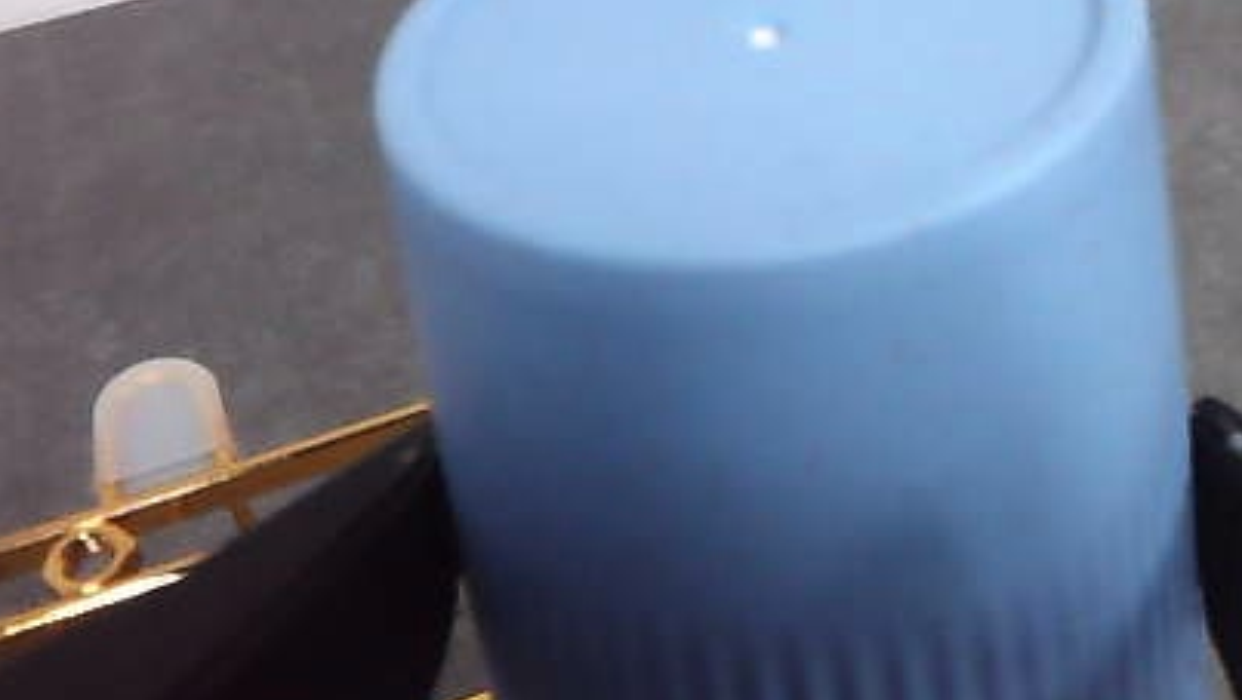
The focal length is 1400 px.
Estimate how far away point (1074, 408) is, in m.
0.094
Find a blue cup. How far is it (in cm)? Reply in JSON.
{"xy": [775, 143], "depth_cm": 8.9}
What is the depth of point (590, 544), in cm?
9.4
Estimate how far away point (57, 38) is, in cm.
57.7
